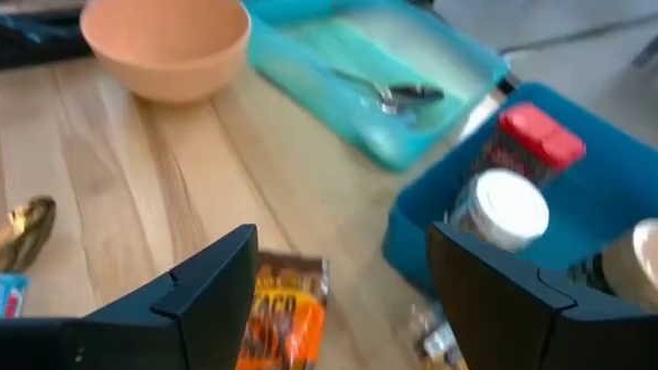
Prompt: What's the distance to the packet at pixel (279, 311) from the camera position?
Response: 251 millimetres

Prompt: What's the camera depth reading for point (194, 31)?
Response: 387 millimetres

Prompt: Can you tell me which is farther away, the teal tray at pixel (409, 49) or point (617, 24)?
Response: point (617, 24)

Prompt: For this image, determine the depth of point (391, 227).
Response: 271 millimetres

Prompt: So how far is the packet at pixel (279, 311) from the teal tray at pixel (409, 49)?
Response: 376 millimetres

